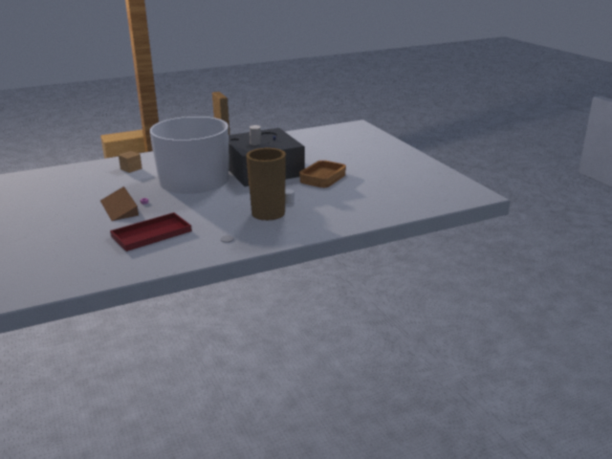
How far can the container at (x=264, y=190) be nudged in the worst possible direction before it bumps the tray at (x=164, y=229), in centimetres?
10.8
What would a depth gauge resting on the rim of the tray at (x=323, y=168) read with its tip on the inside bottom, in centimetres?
1.4
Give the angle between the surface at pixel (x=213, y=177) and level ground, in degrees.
86
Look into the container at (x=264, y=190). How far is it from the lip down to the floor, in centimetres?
10.1
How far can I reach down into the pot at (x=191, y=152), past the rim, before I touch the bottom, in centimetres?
10.1
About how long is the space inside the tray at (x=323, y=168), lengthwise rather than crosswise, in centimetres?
7.8
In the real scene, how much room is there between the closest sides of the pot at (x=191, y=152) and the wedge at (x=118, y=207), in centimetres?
6.8
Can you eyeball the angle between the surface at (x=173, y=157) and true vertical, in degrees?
2
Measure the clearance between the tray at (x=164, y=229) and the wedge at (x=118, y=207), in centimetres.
4.7
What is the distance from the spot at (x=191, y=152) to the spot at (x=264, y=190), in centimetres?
17.9
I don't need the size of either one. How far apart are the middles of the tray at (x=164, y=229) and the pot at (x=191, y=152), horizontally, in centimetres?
23.1
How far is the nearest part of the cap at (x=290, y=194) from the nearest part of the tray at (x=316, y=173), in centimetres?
7.1
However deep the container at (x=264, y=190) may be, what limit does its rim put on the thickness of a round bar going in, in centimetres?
5.5
